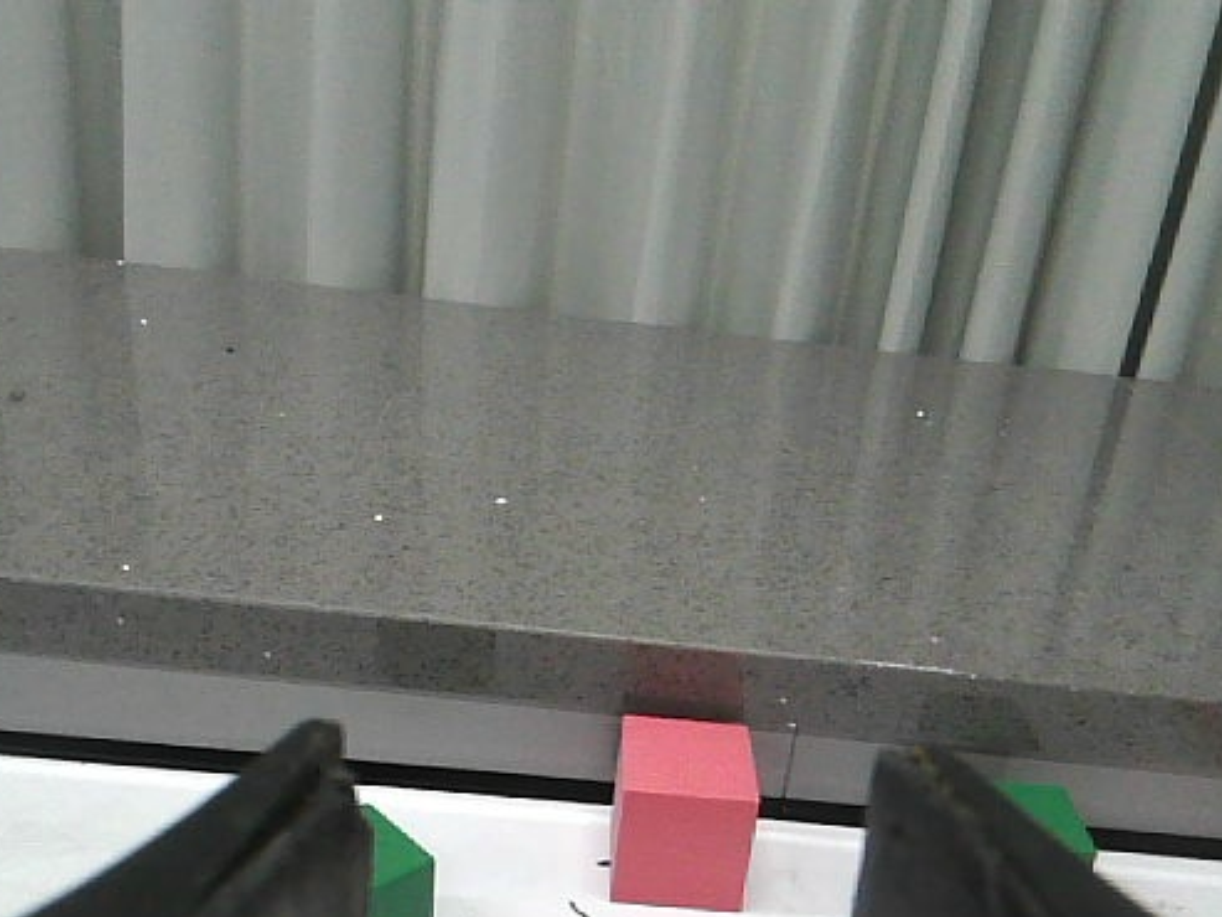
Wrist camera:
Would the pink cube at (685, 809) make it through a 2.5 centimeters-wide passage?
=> no
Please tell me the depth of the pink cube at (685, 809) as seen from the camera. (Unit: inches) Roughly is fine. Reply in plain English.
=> From the lens, the pink cube at (685, 809) is about 20 inches away.
